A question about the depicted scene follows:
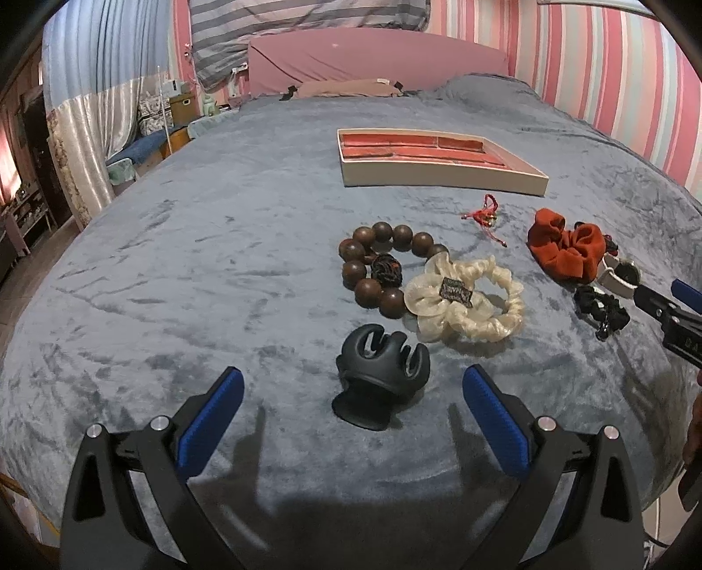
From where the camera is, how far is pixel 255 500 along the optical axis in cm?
9.6

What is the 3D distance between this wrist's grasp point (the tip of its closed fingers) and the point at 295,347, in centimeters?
5.1

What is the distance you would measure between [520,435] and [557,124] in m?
1.09

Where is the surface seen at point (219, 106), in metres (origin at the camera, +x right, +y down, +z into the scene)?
(-1.038, -1.425, 1.581)

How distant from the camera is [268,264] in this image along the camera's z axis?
22.8 centimetres

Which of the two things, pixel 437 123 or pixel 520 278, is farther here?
pixel 437 123

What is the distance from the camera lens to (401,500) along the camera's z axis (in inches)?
3.87

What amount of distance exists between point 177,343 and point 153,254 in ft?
0.50

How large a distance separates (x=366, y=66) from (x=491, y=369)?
204.3 centimetres

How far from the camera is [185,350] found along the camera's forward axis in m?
0.16

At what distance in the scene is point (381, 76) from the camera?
146.6cm

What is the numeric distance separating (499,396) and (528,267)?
0.19m

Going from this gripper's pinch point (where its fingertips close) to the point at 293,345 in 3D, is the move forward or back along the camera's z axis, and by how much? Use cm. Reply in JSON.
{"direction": "forward", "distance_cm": 3.8}

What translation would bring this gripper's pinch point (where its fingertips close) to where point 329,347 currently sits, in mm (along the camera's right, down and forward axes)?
(-14, 3, 37)

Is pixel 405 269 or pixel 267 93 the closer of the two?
pixel 405 269

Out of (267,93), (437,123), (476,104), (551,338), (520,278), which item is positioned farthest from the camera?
(267,93)

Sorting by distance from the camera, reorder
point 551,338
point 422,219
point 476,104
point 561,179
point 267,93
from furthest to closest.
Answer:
point 267,93
point 476,104
point 561,179
point 422,219
point 551,338

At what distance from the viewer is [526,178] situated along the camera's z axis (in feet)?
1.07

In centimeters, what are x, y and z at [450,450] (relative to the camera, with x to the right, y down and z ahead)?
(5.2, 8.5, 11.6)

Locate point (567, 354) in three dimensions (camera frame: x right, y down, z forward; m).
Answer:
(0.156, 0.048, 0.146)

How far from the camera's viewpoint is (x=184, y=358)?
0.15 m

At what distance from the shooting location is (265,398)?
0.14 meters

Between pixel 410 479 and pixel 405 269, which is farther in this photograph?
pixel 405 269

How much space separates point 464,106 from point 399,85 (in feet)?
2.13

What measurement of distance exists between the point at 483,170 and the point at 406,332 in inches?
11.10

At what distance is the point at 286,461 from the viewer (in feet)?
0.38

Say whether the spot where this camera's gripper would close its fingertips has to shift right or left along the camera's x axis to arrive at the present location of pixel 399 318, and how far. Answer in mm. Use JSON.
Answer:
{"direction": "right", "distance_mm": 33}
